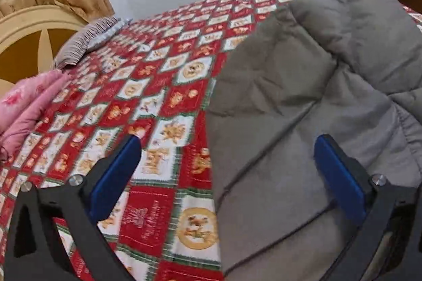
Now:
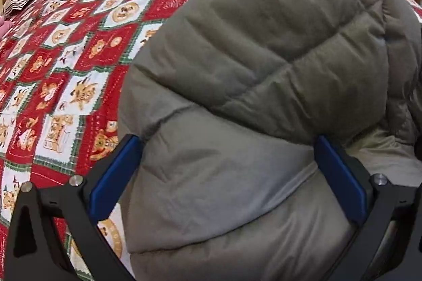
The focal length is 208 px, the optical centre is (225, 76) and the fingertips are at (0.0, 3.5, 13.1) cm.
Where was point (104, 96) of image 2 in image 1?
[195, 132]
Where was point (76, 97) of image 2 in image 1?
[168, 135]
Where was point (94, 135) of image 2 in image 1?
[192, 158]
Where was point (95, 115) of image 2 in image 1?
[190, 145]
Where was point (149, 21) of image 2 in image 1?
[216, 77]
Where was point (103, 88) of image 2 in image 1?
[192, 127]
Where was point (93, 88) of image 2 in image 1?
[183, 127]
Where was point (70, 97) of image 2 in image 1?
[162, 136]
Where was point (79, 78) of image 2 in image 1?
[166, 122]
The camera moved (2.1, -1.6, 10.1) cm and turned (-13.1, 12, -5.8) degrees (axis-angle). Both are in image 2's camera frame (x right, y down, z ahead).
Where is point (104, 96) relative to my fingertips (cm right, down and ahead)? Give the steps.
In image 1: (195, 132)
Lens distortion: too large to triangulate
Depth ≈ 21.3 cm
Right of the camera ≈ -14.2 cm
Down from the camera ≈ 2.3 cm
Offset = (right, down, depth) - fingertips = (-14.2, 2.3, 21.3) - (0.0, 3.5, 13.1) = (-14.2, -1.2, 8.2) cm
Would closing now pinch that exact spot? no
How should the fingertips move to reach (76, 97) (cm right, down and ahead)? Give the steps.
In image 1: (168, 135)
Lens distortion: too large to triangulate
Depth ≈ 21.7 cm
Right of the camera ≈ -19.3 cm
Down from the camera ≈ 2.7 cm
Offset = (right, down, depth) - fingertips = (-19.3, 2.7, 21.7) - (0.0, 3.5, 13.1) = (-19.3, -0.8, 8.6) cm
Would closing now pinch that exact spot? no
